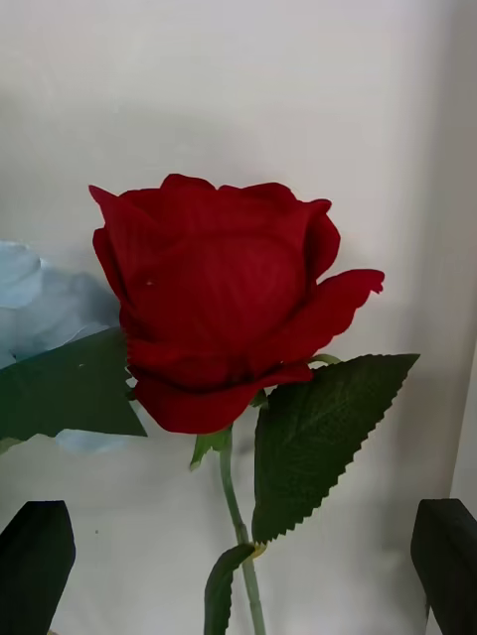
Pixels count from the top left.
[request] Is it the spot at pixel <239, 591> or the spot at pixel <332, 81> that's closer to the camera? Reply in plain English.
[reply] Pretty sure it's the spot at pixel <332, 81>.
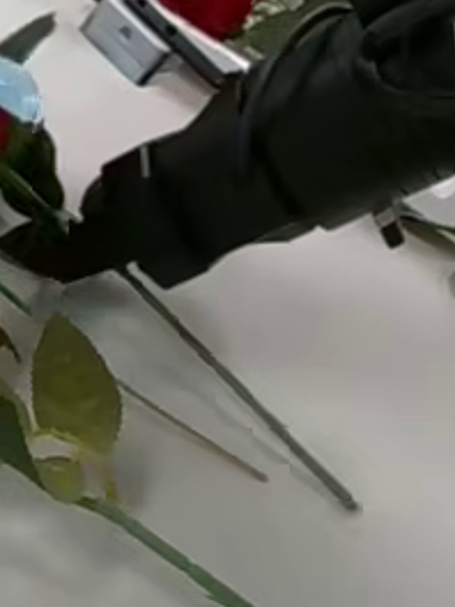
[request] Is it the spot at pixel <286, 17> or the spot at pixel <24, 532> that's closer to the camera? Reply in plain English.
[reply] Pretty sure it's the spot at pixel <24, 532>.
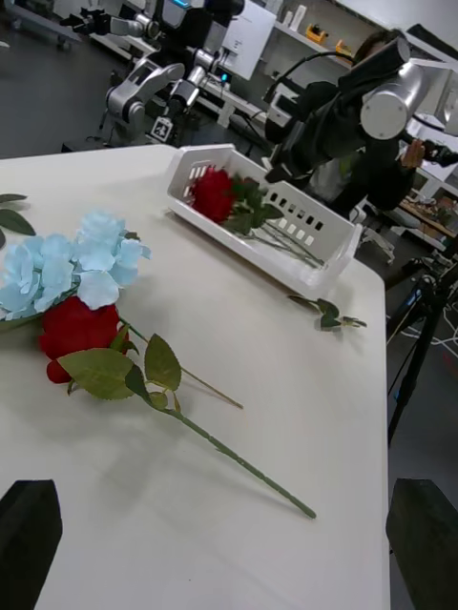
[request] Is it the spot at pixel <198, 309> or the spot at pixel <378, 589> that's closer to the camera? Reply in plain English.
[reply] Pretty sure it's the spot at pixel <378, 589>.
